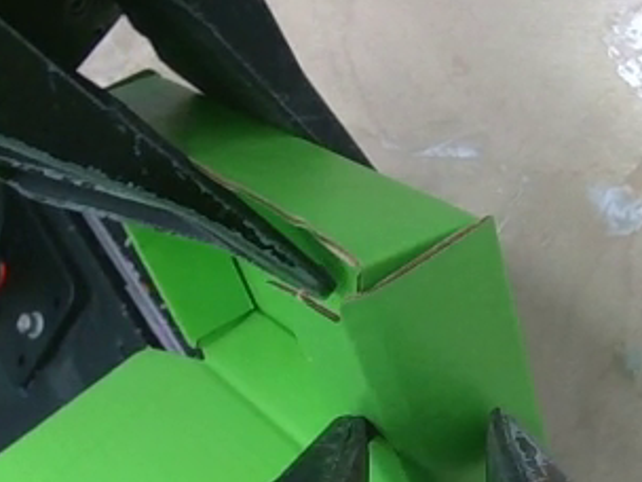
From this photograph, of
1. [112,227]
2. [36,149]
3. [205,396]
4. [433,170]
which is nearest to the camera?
[36,149]

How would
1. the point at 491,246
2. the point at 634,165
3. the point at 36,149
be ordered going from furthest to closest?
the point at 634,165 → the point at 36,149 → the point at 491,246

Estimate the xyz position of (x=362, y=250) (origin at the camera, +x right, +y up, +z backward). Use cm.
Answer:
(0.6, -0.2, -12.3)

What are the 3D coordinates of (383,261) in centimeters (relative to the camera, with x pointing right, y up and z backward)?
(0.9, -0.3, -12.1)

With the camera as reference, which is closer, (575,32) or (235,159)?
(235,159)

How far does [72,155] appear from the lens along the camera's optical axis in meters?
0.15

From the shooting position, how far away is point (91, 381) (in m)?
0.42

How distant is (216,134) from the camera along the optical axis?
0.576 ft

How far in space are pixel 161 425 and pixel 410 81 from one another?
16.5 centimetres

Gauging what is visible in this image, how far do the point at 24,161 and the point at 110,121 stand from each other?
30 mm

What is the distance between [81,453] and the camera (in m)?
0.22

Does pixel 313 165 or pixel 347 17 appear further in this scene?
pixel 347 17

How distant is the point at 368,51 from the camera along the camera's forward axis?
0.34m

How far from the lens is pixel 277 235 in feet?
0.51

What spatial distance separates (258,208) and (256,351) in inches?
3.58

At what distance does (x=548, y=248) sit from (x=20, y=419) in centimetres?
30.7

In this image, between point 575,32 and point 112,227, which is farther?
point 112,227

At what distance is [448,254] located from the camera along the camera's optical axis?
0.409ft

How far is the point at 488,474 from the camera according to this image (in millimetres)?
105

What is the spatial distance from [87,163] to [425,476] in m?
0.08

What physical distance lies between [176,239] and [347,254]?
0.12 m

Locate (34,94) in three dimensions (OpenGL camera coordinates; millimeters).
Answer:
(-46, 23, -145)

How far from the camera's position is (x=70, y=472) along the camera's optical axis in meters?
0.21
